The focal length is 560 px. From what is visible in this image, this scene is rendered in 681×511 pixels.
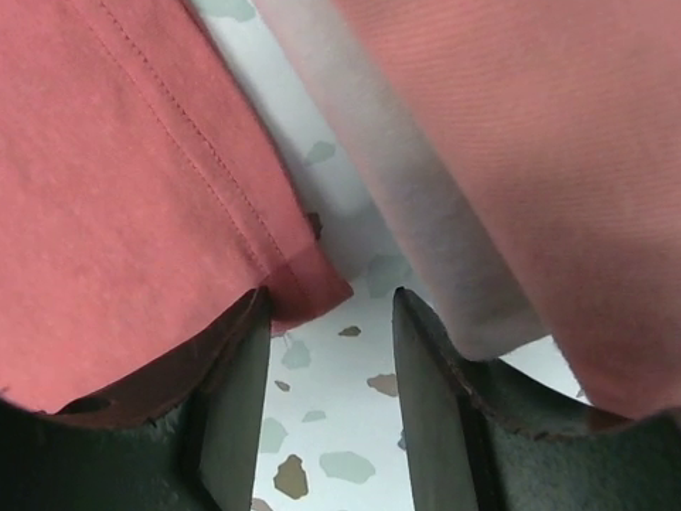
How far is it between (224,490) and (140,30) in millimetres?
102

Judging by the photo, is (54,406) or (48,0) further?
(54,406)

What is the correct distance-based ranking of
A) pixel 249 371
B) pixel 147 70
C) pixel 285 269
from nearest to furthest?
pixel 249 371
pixel 147 70
pixel 285 269

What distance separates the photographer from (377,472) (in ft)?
0.611

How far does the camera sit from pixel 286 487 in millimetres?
193

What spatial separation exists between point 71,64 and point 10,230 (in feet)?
0.173

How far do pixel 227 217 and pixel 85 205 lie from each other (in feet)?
0.128

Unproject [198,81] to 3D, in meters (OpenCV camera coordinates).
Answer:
(-0.034, -0.042, 0.132)

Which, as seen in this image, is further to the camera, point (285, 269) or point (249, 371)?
point (285, 269)

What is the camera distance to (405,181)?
0.077 meters

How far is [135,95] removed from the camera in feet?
0.441

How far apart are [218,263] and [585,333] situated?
10.6cm

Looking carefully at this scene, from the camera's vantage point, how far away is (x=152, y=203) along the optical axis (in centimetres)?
14.7

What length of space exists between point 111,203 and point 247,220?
0.037 m

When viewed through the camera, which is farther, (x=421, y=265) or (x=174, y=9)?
(x=174, y=9)

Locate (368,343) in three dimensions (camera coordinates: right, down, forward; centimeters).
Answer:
(0.8, 2.5, 16.3)

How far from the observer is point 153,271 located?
157 millimetres

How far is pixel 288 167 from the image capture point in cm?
14.1

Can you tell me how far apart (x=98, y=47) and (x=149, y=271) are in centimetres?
6.1

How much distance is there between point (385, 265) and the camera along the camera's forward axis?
0.151 m

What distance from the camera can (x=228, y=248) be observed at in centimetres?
15.2

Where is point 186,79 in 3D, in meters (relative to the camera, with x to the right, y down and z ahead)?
(-0.037, -0.042, 0.132)

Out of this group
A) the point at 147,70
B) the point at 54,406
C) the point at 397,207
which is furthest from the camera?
the point at 54,406
